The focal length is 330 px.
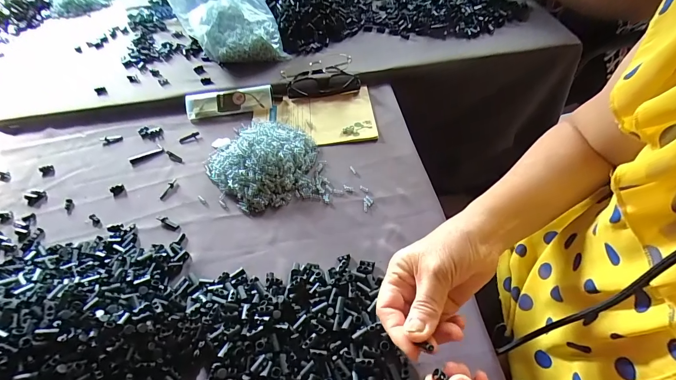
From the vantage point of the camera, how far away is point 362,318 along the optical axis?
35.3 cm

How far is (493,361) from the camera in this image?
1.092ft

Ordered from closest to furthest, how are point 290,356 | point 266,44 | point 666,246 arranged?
point 666,246, point 290,356, point 266,44

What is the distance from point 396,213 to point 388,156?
103mm

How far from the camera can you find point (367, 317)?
1.175 feet

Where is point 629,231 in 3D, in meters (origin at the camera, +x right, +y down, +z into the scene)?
(0.213, 0.031, 0.244)

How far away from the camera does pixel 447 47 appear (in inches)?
26.41

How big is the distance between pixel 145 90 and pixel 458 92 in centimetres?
61.8

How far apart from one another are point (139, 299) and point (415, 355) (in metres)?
0.299

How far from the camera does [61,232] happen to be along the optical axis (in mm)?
472

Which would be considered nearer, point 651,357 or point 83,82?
point 651,357

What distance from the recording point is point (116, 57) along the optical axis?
748 millimetres

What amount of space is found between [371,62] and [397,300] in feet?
1.627

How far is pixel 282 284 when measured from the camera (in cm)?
39.3

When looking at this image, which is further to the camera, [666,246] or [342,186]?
[342,186]

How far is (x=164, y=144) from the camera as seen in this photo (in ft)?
1.889

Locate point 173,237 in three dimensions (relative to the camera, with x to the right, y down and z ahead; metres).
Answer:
(-0.223, 0.064, 0.451)

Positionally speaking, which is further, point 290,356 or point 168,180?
point 168,180

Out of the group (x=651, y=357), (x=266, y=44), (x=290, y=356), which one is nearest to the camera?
(x=651, y=357)

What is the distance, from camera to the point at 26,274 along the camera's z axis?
15.62 inches

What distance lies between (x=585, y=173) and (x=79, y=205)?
2.200 feet

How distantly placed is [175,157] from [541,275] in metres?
0.552

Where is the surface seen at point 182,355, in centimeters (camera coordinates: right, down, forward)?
(-16.2, 17.2, 34.7)
